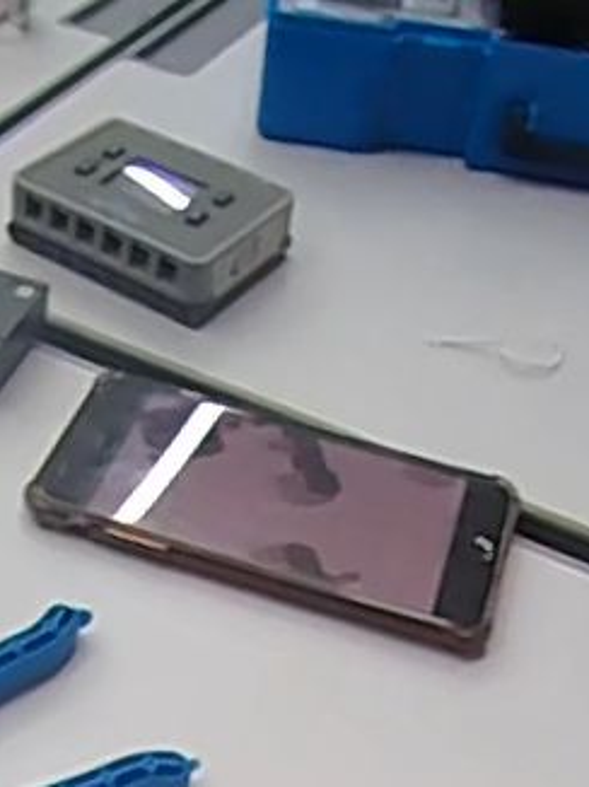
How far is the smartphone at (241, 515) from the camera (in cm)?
46.9
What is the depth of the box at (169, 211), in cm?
58.0
